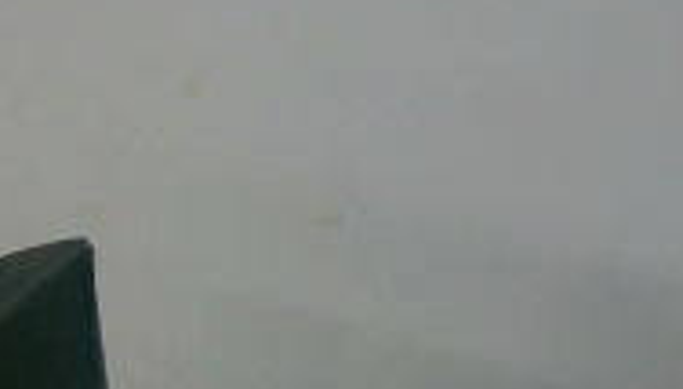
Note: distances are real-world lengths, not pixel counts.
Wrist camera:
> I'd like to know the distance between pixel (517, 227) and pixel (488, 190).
~1.2 centimetres
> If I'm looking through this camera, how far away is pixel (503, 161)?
~18.6 centimetres
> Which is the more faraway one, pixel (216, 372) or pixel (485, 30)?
pixel (485, 30)
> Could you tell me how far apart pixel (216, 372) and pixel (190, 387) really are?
~0.6 centimetres
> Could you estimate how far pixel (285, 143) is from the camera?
~20.0 centimetres
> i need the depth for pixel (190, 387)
~16.8 centimetres
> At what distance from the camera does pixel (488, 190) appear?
~18.3 centimetres
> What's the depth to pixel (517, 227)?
~17.6 centimetres
